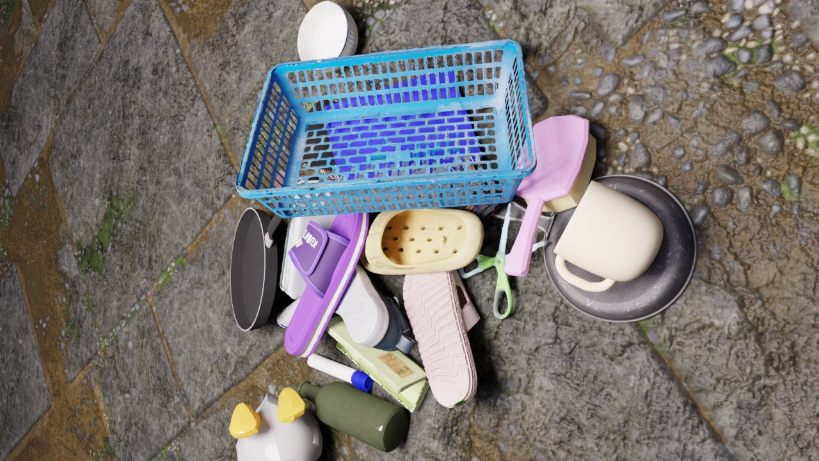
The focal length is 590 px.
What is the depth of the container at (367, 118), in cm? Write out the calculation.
Endpoints: (236, 175), (534, 145)
Actual span ≈ 40.1 cm
Span in the image = √((534 - 236)² + (175 - 145)²) = 300 px
Depth = focal length × actual span / span in the image = 590 × 40.1 / 300 = 78.9 cm
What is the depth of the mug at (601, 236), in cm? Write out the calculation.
Endpoints: (633, 198), (584, 290)
Actual span ≈ 11.9 cm
Span in the image = √((633 - 584)² + (290 - 198)²) = 104 px
Depth = focal length × actual span / span in the image = 590 × 11.9 / 104 = 67.5 cm
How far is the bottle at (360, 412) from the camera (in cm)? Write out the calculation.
Endpoints: (298, 386), (406, 436)
Actual span ≈ 19.5 cm
Span in the image = √((406 - 298)² + (436 - 386)²) = 119 px
Depth = focal length × actual span / span in the image = 590 × 19.5 / 119 = 96.7 cm
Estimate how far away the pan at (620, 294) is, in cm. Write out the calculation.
Endpoints: (543, 248), (697, 248)
Actual span ≈ 20.4 cm
Span in the image = 697 - 543 = 154 px
Depth = focal length × actual span / span in the image = 590 × 20.4 / 154 = 78.2 cm
